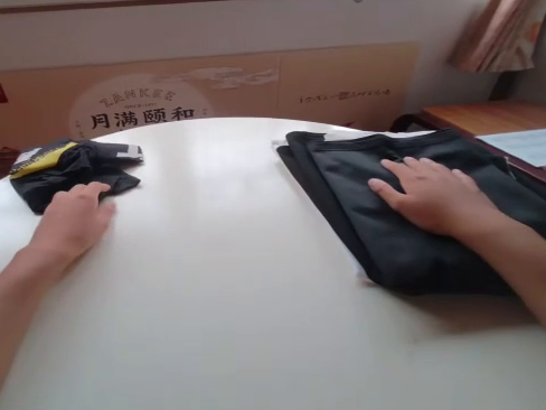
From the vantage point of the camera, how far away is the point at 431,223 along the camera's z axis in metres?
0.424

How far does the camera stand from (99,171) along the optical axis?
53.6 centimetres

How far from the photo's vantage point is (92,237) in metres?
0.399

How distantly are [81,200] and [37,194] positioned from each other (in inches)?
5.19

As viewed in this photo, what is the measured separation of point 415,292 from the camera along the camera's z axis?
15.40 inches

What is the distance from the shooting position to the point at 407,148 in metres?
0.567

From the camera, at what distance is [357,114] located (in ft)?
5.630

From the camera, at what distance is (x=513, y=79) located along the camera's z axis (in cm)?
178.4

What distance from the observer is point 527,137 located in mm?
1321

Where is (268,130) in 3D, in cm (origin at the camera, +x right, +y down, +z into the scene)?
(-1.0, -19.3, 69.6)

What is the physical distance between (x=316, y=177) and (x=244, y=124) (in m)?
0.294

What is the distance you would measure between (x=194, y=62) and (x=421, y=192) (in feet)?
3.667

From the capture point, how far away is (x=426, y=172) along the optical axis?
0.484 m

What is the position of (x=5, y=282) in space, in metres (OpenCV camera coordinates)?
(-0.244, 0.096, 0.312)

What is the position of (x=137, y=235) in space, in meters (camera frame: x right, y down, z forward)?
(-0.178, 0.054, 0.467)

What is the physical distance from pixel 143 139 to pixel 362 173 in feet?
1.308
